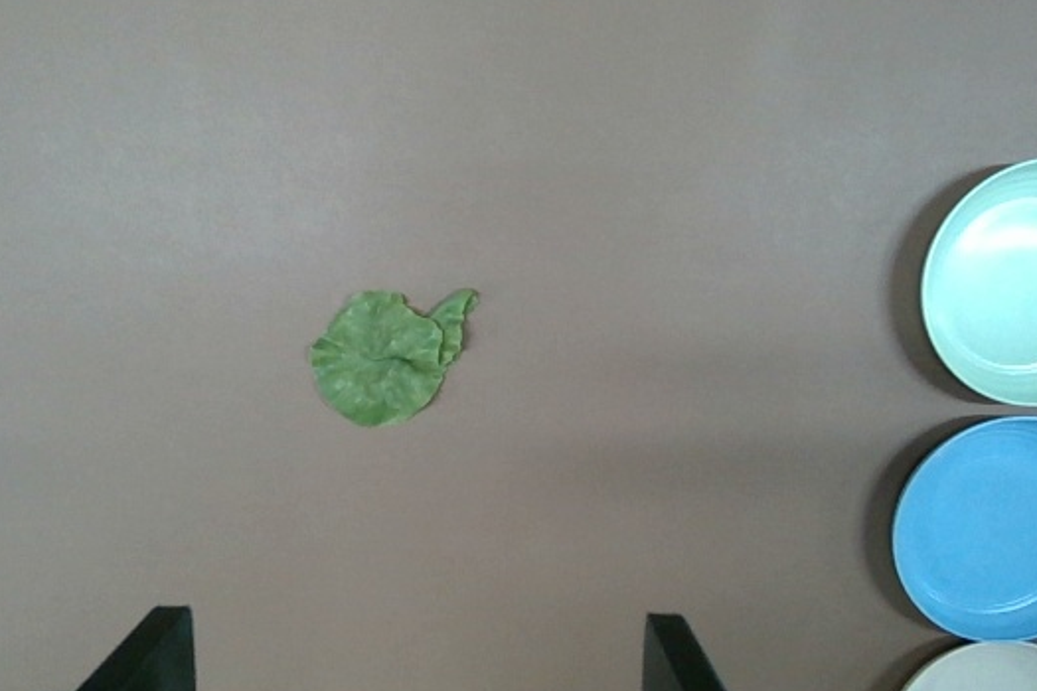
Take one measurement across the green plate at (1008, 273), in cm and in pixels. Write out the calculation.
True size ≈ 18.7 cm
Edges: (1007, 168), (1007, 401)
Size in pixels = 401 - 168 = 233 px
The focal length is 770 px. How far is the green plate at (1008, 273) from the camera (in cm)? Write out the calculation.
Distance = focal length · true size / size in pixels = 770 · 18.7 / 233 = 61.8 cm
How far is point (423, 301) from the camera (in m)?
0.633
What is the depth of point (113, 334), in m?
0.637
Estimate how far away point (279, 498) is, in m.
0.656
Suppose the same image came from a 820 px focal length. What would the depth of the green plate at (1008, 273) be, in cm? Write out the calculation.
Distance = focal length · true size / size in pixels = 820 · 18.7 / 233 = 65.8 cm
